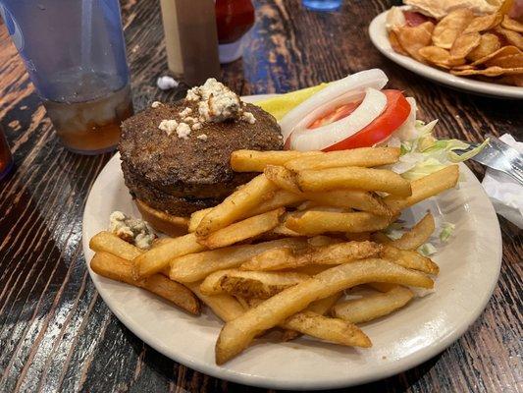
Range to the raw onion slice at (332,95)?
55.7 cm.

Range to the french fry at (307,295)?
40.4 cm.

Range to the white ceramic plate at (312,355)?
39.9 cm.

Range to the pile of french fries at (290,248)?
43.5 cm.

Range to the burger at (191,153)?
48.8 cm.

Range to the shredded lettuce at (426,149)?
54.7 cm.

